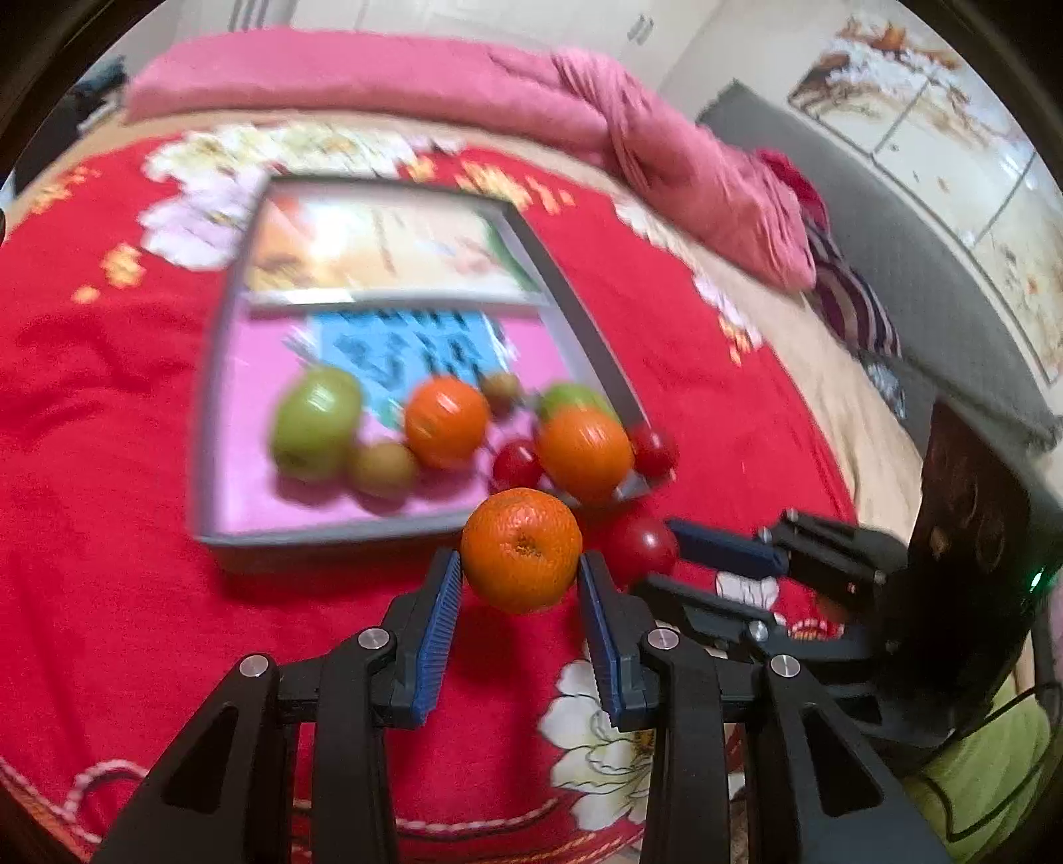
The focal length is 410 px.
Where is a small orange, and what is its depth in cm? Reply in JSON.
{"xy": [522, 549], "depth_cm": 11.2}
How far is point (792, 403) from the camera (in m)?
0.387
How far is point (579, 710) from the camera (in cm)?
16.4
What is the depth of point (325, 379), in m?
0.149
